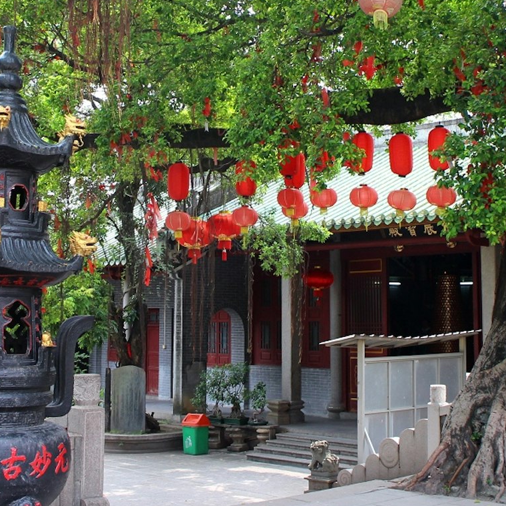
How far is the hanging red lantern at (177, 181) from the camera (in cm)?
923.4
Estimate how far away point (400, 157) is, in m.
8.523
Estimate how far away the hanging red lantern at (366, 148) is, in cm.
852.3
